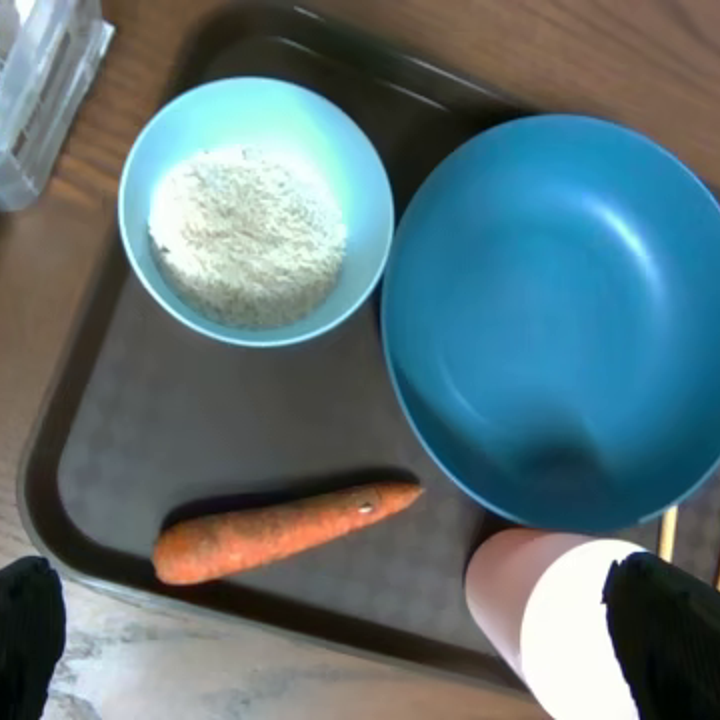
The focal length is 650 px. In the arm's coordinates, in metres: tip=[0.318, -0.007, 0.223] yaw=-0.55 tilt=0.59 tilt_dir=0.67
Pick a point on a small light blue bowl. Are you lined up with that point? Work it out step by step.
Small light blue bowl: at (243, 111)
Where the gripper would land: (223, 473)
Error right in the picture ~ 0.003 m
Error up in the picture ~ 0.167 m
Picture right, in the arm's axes = (cos(yaw), sin(yaw)) = (cos(-0.55), sin(-0.55)) = (0.853, -0.523)
Picture up, in the arm's axes = (-sin(yaw), cos(yaw)) = (0.523, 0.853)
Move = error right * picture right + error up * picture up = 0.003 * (0.853, -0.523) + 0.167 * (0.523, 0.853) = (0.090, 0.141) m
Target = tip + move = (0.318, -0.007) + (0.090, 0.141) = (0.408, 0.134) m
Distance to move = sqrt(0.090**2 + 0.141**2) = 0.167 m
Lined up (within 0.02 m)? 0.167 >= 0.02, so no
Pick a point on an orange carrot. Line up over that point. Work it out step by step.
Orange carrot: at (213, 547)
Where the gripper would land: (223, 473)
Error right in the picture ~ -0.006 m
Error up in the picture ~ -0.031 m
Picture right, in the arm's axes = (cos(yaw), sin(yaw)) = (cos(-0.55), sin(-0.55)) = (0.853, -0.523)
Picture up, in the arm's axes = (-sin(yaw), cos(yaw)) = (0.523, 0.853)
Move = error right * picture right + error up * picture up = -0.006 * (0.853, -0.523) + (-0.031) * (0.523, 0.853) = (-0.021, -0.023) m
Target = tip + move = (0.318, -0.007) + (-0.021, -0.023) = (0.297, -0.030) m
Distance to move = sqrt((-0.021)**2 + (-0.023)**2) = 0.031 m
Lined up already (within 0.02 m)? 0.031 >= 0.02, so no
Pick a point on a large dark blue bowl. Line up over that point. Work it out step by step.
Large dark blue bowl: at (573, 327)
Where the gripper would land: (223, 473)
Error right in the picture ~ 0.189 m
Error up in the picture ~ 0.078 m
Picture right, in the arm's axes = (cos(yaw), sin(yaw)) = (cos(-0.55), sin(-0.55)) = (0.853, -0.523)
Picture up, in the arm's axes = (-sin(yaw), cos(yaw)) = (0.523, 0.853)
Move = error right * picture right + error up * picture up = 0.189 * (0.853, -0.523) + 0.078 * (0.523, 0.853) = (0.202, -0.032) m
Target = tip + move = (0.318, -0.007) + (0.202, -0.032) = (0.520, -0.039) m
Distance to move = sqrt(0.202**2 + (-0.032)**2) = 0.205 m
Lined up already (within 0.02 m)? 0.205 >= 0.02, so no
